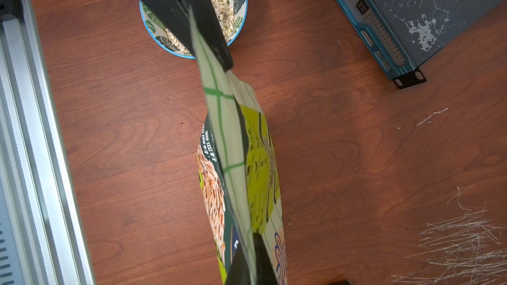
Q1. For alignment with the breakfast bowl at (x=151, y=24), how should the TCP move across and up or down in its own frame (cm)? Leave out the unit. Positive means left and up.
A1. (12, 10)

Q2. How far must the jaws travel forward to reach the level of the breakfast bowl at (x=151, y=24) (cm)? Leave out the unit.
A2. 19

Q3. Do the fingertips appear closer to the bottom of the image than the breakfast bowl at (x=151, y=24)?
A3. yes

